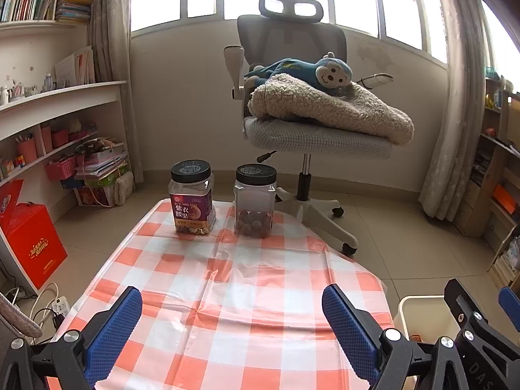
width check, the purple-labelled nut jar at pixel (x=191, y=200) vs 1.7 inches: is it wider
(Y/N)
Y
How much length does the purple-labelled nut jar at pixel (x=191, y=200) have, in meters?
~0.189 meters
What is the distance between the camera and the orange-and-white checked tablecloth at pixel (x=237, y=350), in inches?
~12.5 inches
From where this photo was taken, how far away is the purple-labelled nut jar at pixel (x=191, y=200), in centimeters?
~50.9 centimeters
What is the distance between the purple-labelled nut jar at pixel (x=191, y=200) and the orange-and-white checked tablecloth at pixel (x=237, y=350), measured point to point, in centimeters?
~33.4 centimeters
